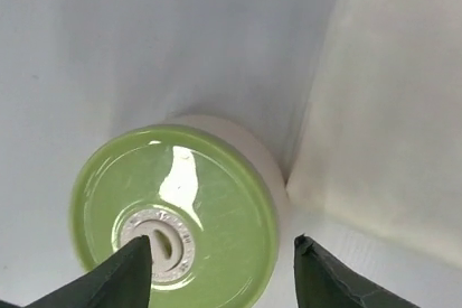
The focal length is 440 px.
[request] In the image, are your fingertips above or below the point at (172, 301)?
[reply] above
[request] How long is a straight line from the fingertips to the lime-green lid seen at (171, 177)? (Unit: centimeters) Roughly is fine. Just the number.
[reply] 8
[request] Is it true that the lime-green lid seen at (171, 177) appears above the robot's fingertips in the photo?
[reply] yes
